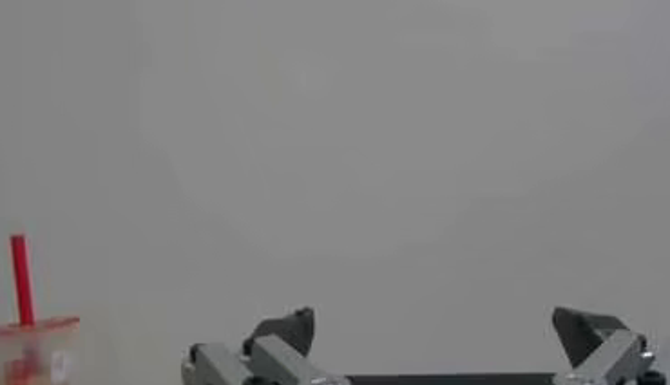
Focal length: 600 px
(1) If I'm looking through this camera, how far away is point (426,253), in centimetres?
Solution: Close to 63.8 cm.
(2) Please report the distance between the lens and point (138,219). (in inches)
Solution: It's about 28.1 in away.
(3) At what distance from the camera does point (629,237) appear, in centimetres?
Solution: Approximately 59.2 cm.
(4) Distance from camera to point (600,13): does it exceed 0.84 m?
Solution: No.
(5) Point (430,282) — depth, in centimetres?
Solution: Roughly 63.7 cm.
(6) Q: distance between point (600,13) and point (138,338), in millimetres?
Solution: Around 628 mm.
